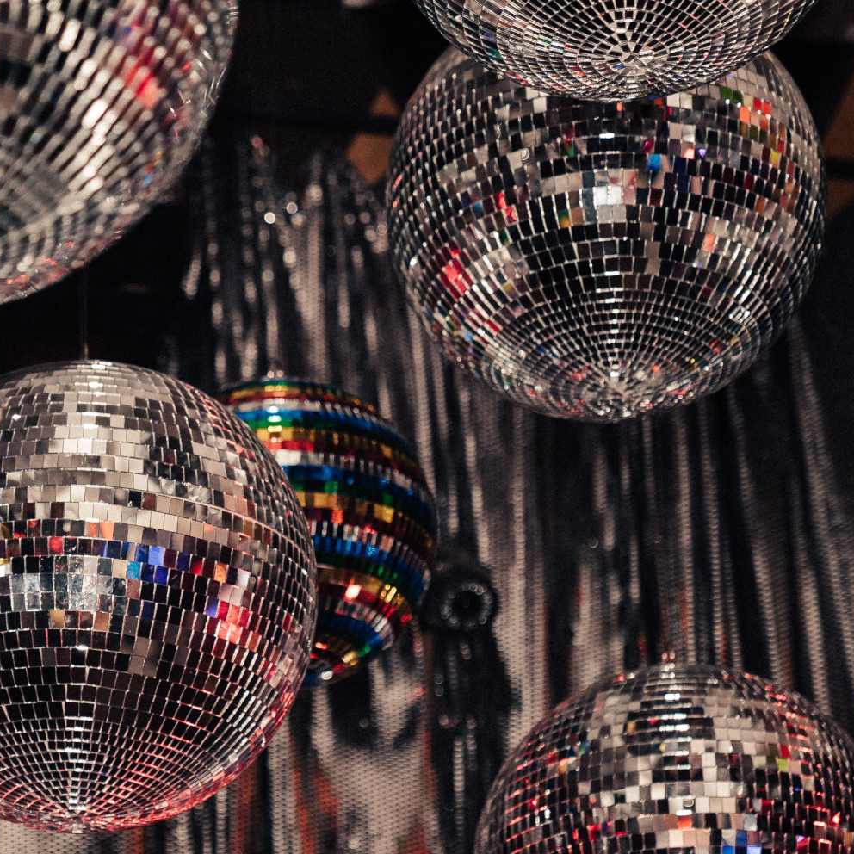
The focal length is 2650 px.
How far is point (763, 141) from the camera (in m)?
1.722
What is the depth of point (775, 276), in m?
1.732
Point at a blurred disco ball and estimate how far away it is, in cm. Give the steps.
Location: (84, 597)
Opposite edges: (48, 828), (120, 366)
Apparent size = √((120 − 48)² + (828 − 366)²) = 468 px
Physical size ≈ 27.4 cm
Depth = focal length × physical size ÷ apparent size = 2650 × 27.4 ÷ 468 = 155.1 cm
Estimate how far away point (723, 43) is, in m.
1.507
